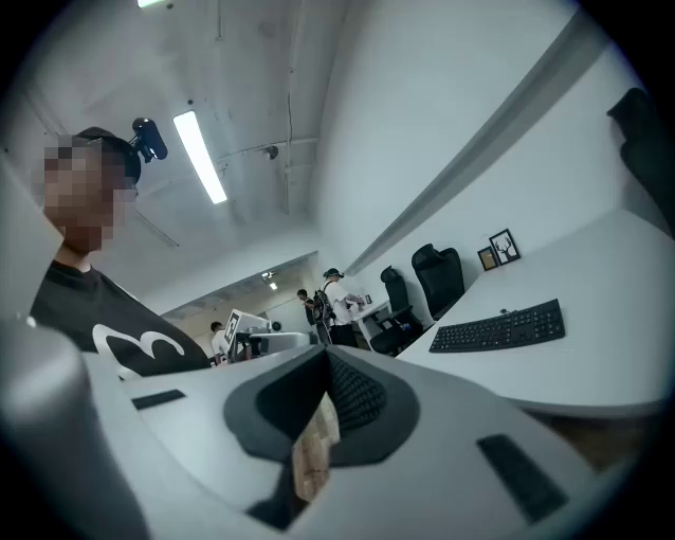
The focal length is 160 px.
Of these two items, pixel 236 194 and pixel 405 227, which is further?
pixel 236 194

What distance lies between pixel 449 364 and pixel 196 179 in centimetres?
282.7

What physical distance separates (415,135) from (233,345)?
1396 millimetres

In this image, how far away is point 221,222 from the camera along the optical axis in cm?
248.0

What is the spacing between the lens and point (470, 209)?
87.9 cm

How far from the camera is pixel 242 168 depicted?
1.778 m

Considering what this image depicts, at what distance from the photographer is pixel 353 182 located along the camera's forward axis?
163.8 cm

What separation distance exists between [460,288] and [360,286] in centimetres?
196.0

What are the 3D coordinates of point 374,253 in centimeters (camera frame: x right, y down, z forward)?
(49.2, -22.1, 212.4)

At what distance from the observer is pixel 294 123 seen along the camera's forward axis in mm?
1446

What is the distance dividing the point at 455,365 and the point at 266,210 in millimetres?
3339

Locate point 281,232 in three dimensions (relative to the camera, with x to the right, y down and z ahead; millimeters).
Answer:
(-1091, -739, 3004)

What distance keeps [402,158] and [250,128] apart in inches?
64.96

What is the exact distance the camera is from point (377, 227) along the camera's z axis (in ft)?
5.335

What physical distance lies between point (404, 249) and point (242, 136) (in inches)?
86.99

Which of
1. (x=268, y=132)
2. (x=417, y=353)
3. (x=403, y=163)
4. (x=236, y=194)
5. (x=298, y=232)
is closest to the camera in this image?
(x=417, y=353)

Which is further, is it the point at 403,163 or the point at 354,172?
the point at 354,172

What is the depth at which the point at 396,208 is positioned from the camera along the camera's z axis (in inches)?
51.03

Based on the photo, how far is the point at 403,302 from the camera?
1.654m

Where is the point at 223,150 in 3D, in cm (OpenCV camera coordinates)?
(-131.7, -138.5, 136.1)

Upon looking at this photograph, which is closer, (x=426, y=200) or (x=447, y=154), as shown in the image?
(x=447, y=154)

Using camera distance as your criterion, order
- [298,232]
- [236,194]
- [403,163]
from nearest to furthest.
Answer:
[403,163]
[236,194]
[298,232]

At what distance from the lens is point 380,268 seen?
212.7 centimetres
